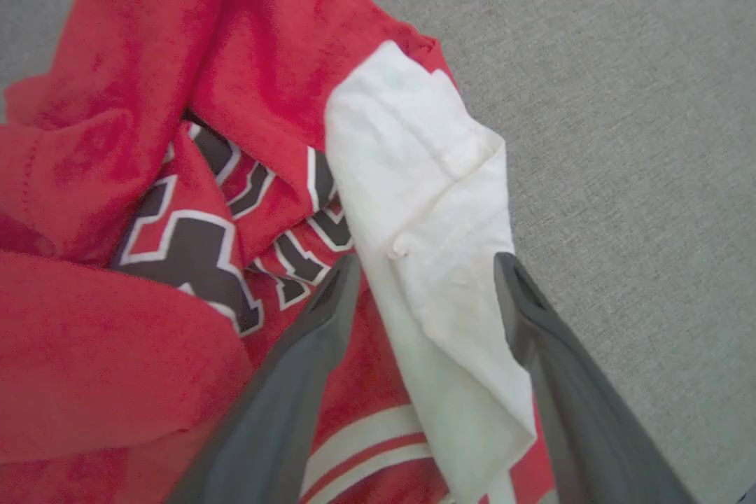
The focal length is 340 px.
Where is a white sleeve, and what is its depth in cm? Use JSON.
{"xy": [416, 158], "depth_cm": 11.6}
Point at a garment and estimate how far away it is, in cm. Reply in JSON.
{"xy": [170, 197], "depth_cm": 9.8}
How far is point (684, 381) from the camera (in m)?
0.145
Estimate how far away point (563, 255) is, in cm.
13.9
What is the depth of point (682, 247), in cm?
15.0
